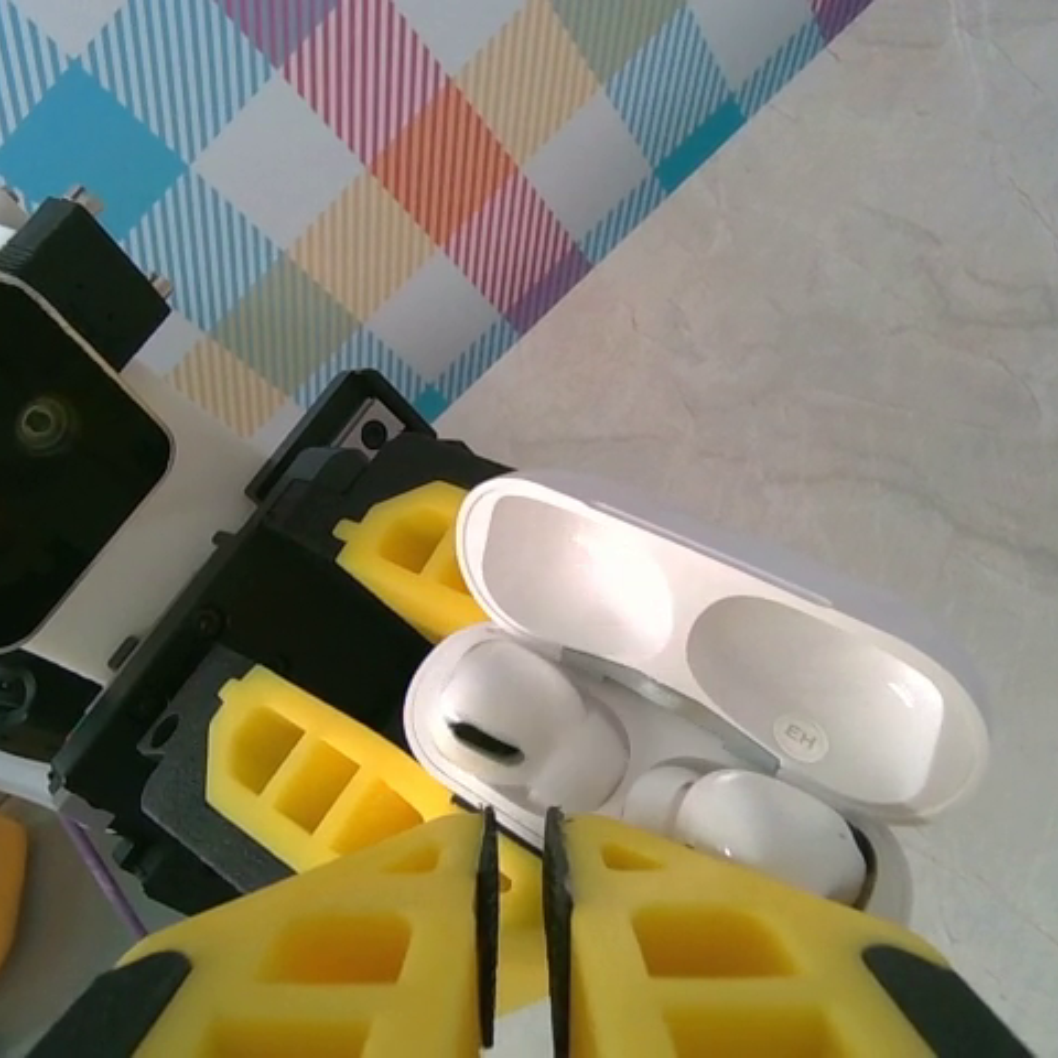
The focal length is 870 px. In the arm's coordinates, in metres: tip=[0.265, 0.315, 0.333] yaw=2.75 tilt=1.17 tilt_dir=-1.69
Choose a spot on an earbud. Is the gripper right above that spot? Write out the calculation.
Earbud: at (746, 816)
Spot straight below the gripper: (541, 867)
Offset right in the picture ≈ 0.025 m
Offset up in the picture ≈ 0.000 m
Picture right, in the arm's axes = (cos(yaw), sin(yaw)) = (cos(2.75), sin(2.75)) = (-0.924, 0.382)
Picture up, in the arm's axes = (-sin(yaw), cos(yaw)) = (-0.382, -0.924)
Move = offset right × picture right + offset up × picture up = 0.025 × (-0.924, 0.382) + 0.000 × (-0.382, -0.924) = (-0.023, 0.010) m
Goal = tip + move = (0.265, 0.315) + (-0.023, 0.010) = (0.242, 0.325) m
Length of the move = √((-0.023)² + 0.010²) = 0.025 m
Lined up (within 0.02 m)? 0.025 ≥ 0.02, so no
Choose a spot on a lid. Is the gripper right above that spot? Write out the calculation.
Lid: at (805, 655)
Spot straight below the gripper: (541, 867)
Offset right in the picture ≈ 0.035 m
Offset up in the picture ≈ 0.013 m
Picture right, in the arm's axes = (cos(yaw), sin(yaw)) = (cos(2.75), sin(2.75)) = (-0.924, 0.382)
Picture up, in the arm's axes = (-sin(yaw), cos(yaw)) = (-0.382, -0.924)
Move = offset right × picture right + offset up × picture up = 0.035 × (-0.924, 0.382) + 0.013 × (-0.382, -0.924) = (-0.037, 0.001) m
Goal = tip + move = (0.265, 0.315) + (-0.037, 0.001) = (0.228, 0.316) m
Length of the move = √((-0.037)² + 0.001²) = 0.037 m
Lined up (within 0.02 m)? 0.037 ≥ 0.02, so no
